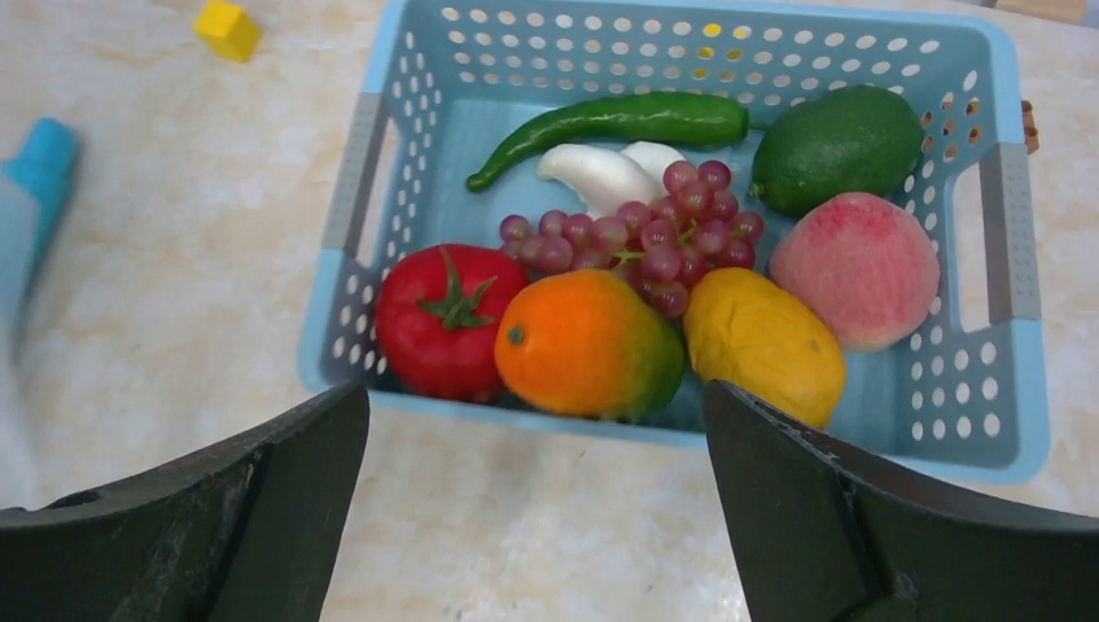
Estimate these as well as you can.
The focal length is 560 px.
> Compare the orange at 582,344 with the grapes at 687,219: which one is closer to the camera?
the orange
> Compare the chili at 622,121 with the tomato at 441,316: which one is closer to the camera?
the tomato
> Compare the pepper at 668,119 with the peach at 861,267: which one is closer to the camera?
the peach
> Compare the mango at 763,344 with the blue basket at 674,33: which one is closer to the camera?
the mango
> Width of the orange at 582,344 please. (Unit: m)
It's about 0.059 m across.
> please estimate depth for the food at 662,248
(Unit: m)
The camera is 0.266 m from the food at 662,248.
